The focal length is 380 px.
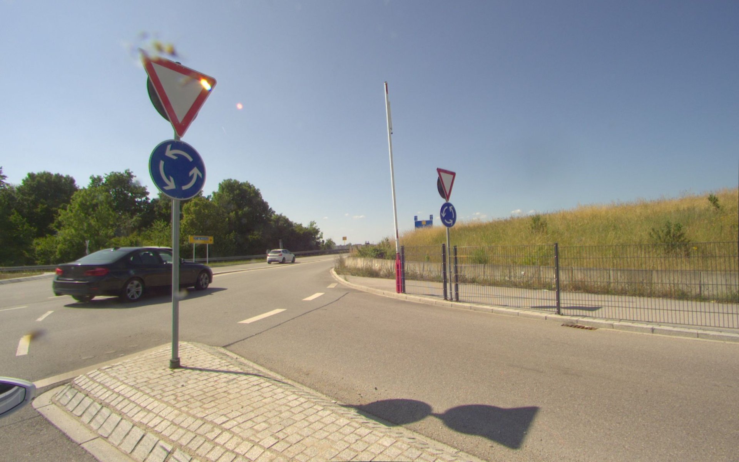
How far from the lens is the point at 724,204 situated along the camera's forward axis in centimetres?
1762

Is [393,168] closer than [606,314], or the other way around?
[606,314]

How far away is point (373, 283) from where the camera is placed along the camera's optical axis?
45.7 ft

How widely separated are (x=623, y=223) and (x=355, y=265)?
13.0 m

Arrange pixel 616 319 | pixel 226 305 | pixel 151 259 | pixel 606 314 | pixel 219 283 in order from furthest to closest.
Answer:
pixel 219 283 → pixel 151 259 → pixel 226 305 → pixel 606 314 → pixel 616 319

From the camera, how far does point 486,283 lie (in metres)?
13.3

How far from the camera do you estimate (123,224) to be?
4873 centimetres

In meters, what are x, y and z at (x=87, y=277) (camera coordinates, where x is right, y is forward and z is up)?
(-6.80, 9.12, -0.91)

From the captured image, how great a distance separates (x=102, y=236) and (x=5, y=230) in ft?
36.0

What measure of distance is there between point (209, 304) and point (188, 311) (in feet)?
2.86

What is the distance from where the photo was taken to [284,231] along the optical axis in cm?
6557

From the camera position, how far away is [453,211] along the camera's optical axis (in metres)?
9.08

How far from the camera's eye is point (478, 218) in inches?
983

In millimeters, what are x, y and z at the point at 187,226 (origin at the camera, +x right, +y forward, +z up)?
(-23058, 47752, 1373)

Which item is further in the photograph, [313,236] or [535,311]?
[313,236]

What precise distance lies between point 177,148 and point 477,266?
39.7 feet

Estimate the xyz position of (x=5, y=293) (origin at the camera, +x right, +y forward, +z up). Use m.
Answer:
(-11.74, 12.16, -1.72)

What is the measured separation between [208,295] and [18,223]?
49009 mm

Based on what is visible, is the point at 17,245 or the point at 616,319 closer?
the point at 616,319

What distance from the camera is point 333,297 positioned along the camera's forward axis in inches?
414

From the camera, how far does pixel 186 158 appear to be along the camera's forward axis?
12.9 ft

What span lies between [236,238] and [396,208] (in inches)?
2122

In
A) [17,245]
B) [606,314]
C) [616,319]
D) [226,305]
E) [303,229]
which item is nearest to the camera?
[616,319]
